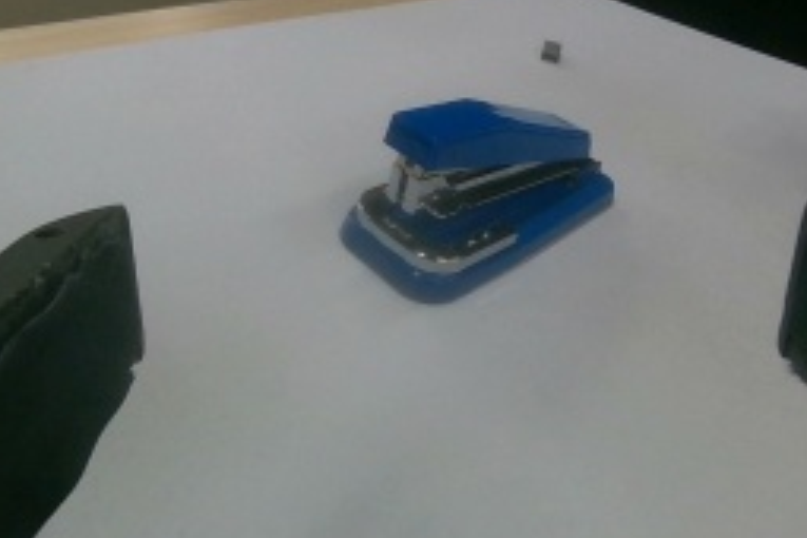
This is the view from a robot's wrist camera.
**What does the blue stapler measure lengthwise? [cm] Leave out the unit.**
10.8

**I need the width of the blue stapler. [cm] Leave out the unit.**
7.2

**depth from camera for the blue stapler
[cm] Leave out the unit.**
27.6

